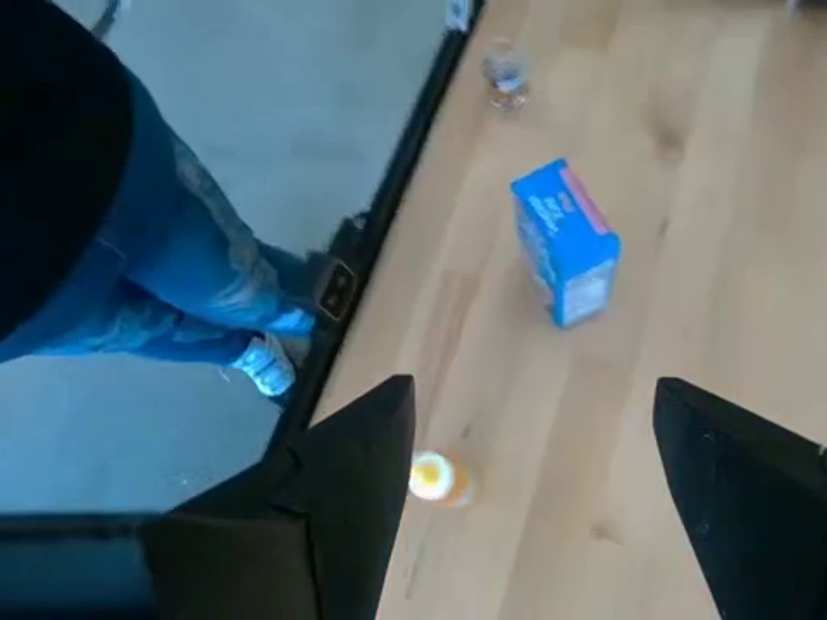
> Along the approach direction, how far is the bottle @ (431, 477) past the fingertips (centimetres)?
~17.9 centimetres
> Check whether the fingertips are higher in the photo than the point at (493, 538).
yes
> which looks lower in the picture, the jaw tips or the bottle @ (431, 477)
the bottle @ (431, 477)
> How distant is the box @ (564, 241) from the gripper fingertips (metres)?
~0.249 metres
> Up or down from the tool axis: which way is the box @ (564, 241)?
down
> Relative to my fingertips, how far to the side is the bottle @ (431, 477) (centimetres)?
left: 4.5 centimetres
